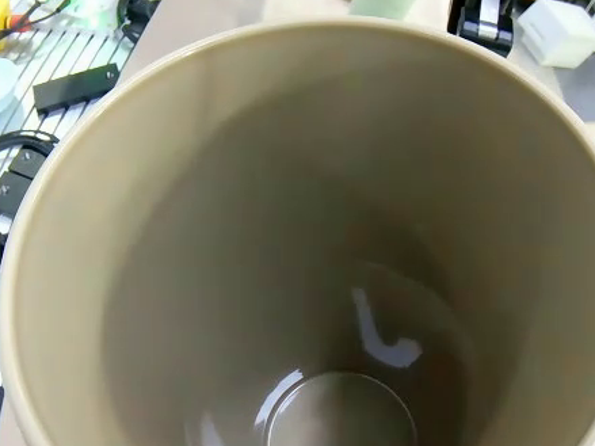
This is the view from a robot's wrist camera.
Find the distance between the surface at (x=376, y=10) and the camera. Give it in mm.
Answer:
about 571 mm
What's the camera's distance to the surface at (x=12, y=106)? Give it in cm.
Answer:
about 69.7 cm
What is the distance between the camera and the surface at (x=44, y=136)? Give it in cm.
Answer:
about 67.7 cm
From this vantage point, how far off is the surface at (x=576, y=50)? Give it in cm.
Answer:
about 223.0 cm
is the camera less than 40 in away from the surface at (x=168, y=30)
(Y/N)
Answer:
Y
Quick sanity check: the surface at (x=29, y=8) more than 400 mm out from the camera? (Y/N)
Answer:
Y
